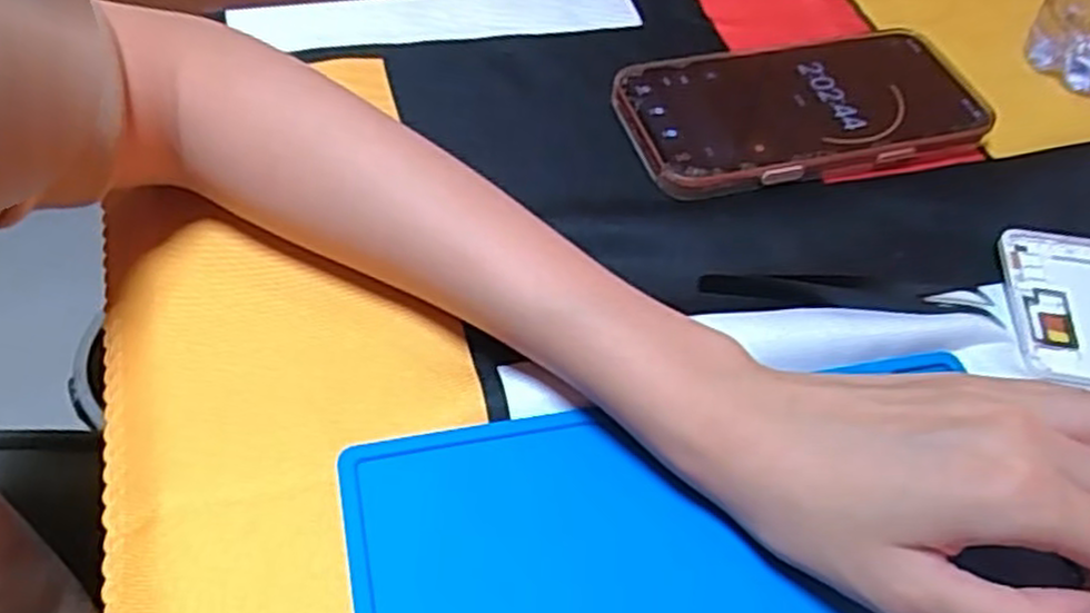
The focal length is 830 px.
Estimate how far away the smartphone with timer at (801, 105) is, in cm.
38.3
